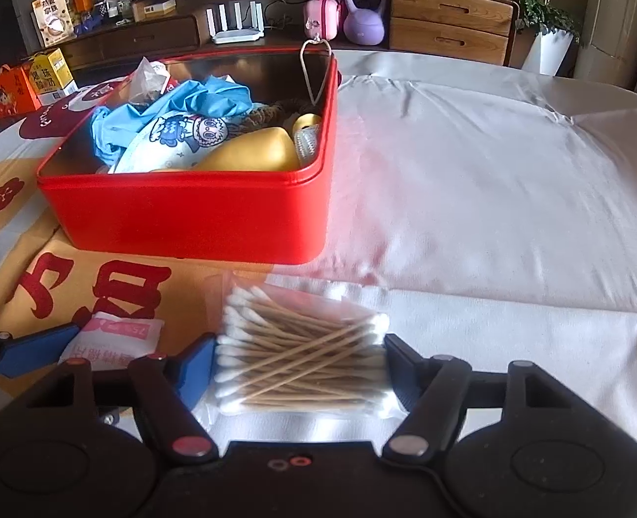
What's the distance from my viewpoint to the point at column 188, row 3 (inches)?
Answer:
Approximately 51.8 in.
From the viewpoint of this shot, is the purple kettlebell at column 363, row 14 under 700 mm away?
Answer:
no
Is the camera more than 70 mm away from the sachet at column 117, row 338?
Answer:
yes
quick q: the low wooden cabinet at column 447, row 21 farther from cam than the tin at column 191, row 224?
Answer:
yes
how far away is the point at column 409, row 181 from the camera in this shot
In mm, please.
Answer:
Close to 248 mm.
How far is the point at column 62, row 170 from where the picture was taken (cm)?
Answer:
About 19.5 cm from the camera.
